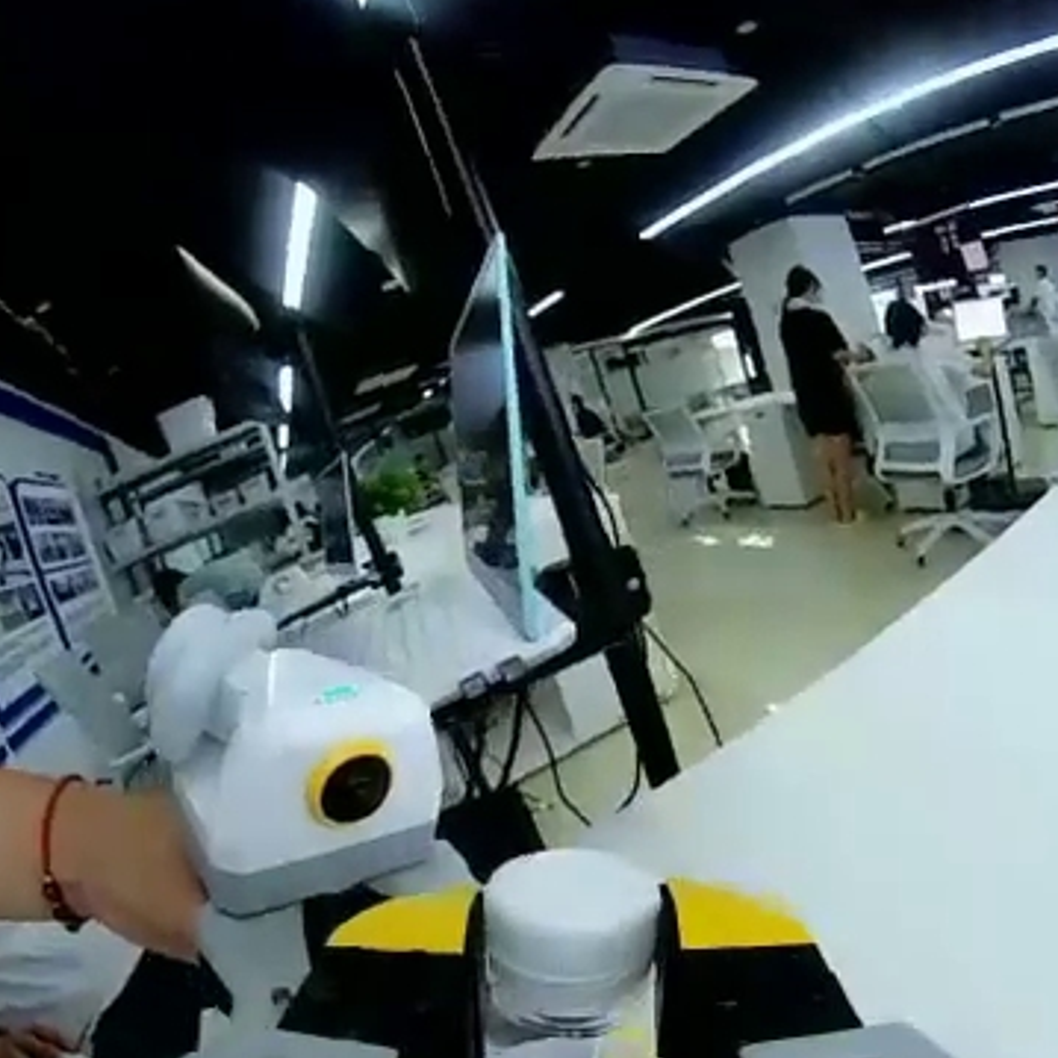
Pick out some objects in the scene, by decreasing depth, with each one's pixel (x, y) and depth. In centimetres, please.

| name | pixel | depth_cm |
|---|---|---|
| white office chair | [696, 470] | 451.5 |
| white office chair | [122, 643] | 298.5 |
| wall poster | [63, 549] | 284.1 |
| computer monitor | [979, 319] | 250.5 |
| ceiling air conditioner | [629, 107] | 235.9 |
| white office chair | [918, 428] | 232.3 |

